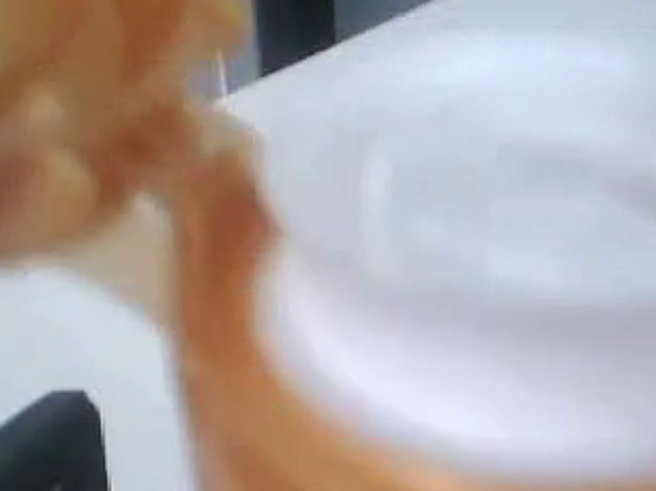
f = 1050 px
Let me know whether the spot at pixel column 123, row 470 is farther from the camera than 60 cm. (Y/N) N.
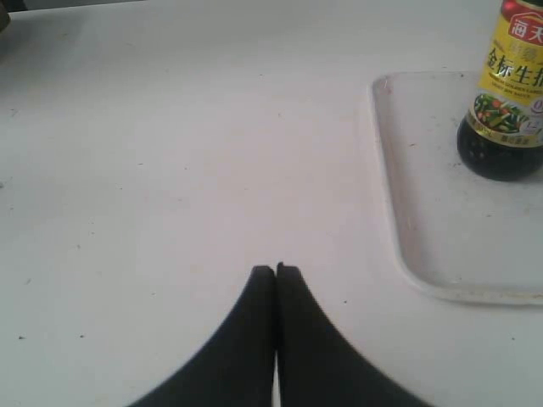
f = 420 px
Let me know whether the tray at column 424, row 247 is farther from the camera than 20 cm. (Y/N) Y.
